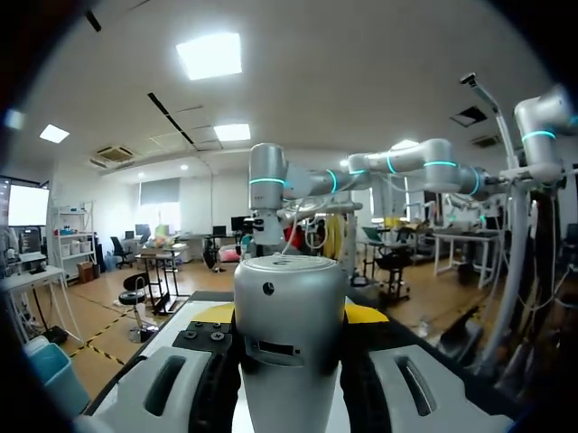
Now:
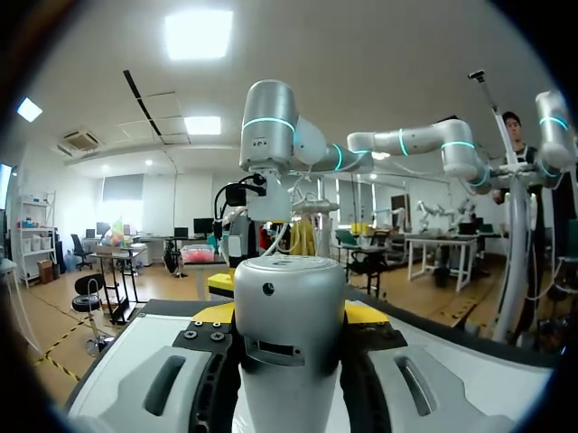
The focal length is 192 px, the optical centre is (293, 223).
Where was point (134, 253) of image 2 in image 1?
[176, 254]
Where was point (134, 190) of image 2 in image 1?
[171, 193]
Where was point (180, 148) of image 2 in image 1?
[213, 153]
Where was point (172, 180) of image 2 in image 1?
[208, 182]
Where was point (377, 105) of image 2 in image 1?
[397, 102]
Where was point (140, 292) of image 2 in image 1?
[180, 287]
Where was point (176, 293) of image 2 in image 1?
[215, 286]
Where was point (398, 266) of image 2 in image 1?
[428, 260]
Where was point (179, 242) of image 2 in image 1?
[217, 239]
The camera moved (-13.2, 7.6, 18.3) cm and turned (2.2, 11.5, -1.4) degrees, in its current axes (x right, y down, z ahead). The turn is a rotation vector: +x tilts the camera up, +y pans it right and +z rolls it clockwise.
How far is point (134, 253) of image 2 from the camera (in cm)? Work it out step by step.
Match in image 1: (176, 254)
Lens distortion: too large to triangulate
Estimated depth ~ 142.3 cm
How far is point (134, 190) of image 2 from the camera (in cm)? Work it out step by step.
Match in image 1: (171, 193)
Lens distortion: too large to triangulate
Estimated depth ~ 347.2 cm
